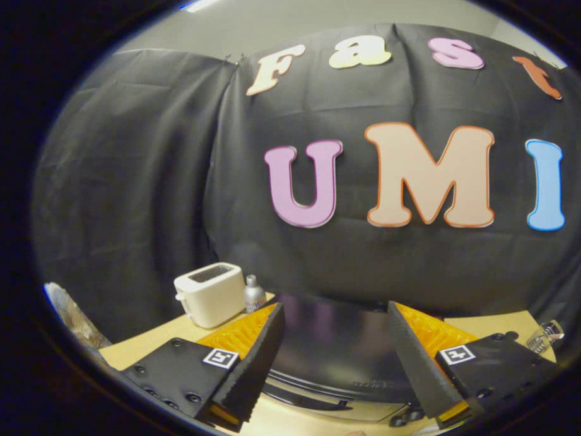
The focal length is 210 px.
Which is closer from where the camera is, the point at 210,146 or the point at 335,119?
the point at 335,119

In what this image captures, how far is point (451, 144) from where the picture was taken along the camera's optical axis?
373mm

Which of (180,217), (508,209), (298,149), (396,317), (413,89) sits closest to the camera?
(396,317)

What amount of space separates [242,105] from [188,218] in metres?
0.60

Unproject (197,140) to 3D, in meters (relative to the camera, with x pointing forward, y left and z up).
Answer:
(0.797, 0.436, 0.386)

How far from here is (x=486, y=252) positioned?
362mm

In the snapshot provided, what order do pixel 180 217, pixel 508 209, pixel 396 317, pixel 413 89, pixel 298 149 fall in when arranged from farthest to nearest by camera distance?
pixel 180 217, pixel 298 149, pixel 413 89, pixel 508 209, pixel 396 317

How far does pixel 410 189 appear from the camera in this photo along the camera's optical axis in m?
0.46

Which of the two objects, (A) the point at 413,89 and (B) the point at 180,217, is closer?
(A) the point at 413,89

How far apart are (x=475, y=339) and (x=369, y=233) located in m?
0.53

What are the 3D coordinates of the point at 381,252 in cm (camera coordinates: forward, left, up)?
(54.9, -26.0, -11.6)

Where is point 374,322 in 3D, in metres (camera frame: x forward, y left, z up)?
(0.419, -0.193, -0.300)

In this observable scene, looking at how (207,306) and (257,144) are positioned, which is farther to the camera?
(257,144)

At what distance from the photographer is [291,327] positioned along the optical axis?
0.45 meters

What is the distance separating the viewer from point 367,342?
0.36 metres

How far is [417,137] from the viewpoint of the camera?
42.0 cm

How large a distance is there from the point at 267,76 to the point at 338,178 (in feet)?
2.09

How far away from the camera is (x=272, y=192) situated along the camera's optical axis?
73.8cm

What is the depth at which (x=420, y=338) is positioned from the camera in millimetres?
73

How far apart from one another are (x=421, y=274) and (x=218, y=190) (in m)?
0.84

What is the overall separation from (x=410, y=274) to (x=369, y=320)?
202 millimetres

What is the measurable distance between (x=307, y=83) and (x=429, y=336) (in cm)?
80.9

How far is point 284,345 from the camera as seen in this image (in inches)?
15.46
